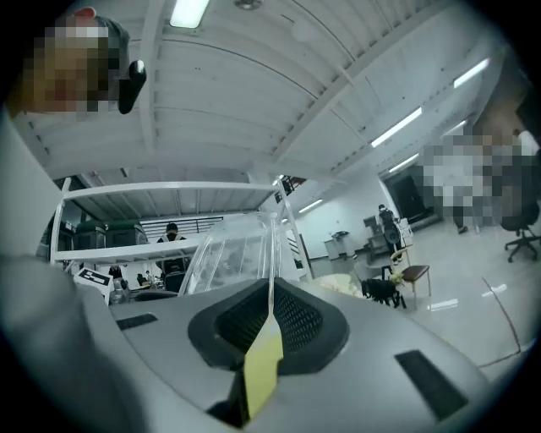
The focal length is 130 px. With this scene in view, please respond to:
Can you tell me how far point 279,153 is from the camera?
2.064 m

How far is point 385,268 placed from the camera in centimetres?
125.2

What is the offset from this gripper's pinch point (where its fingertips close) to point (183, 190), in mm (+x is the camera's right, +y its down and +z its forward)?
(-679, -250, 771)

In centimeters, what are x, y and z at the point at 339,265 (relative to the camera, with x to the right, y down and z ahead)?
(202.3, 149.3, 340.2)

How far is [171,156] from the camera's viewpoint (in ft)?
4.424

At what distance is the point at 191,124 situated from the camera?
1.229m

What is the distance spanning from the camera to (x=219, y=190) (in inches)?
40.93

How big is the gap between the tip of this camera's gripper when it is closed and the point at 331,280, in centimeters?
37.8

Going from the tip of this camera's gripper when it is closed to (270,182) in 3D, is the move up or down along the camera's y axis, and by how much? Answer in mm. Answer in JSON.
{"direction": "up", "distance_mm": 575}

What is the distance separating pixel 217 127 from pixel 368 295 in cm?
270.1

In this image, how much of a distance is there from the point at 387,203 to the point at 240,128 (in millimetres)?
4250

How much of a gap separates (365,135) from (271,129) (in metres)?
2.074

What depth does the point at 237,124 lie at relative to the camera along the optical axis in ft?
4.805

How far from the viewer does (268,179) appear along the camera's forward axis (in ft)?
6.385

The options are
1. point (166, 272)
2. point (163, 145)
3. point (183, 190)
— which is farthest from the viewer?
point (166, 272)

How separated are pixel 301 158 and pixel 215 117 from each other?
183.8 cm

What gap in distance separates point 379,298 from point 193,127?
9.400 ft

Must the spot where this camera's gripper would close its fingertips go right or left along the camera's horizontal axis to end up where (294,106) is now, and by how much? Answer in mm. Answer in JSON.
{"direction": "right", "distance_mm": 315}

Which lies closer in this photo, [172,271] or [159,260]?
[159,260]

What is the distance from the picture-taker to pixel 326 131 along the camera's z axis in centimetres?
190.6

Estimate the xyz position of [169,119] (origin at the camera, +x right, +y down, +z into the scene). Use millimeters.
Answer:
(-1188, -1123, 1035)

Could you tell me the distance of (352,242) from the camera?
3.896m

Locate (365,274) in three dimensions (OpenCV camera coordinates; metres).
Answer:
(1.130, 0.704, 1.251)

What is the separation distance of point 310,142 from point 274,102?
42.77 inches

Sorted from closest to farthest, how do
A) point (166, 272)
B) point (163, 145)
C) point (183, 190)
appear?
1. point (183, 190)
2. point (163, 145)
3. point (166, 272)

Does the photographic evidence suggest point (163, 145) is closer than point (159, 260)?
No

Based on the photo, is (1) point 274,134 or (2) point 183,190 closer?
(2) point 183,190
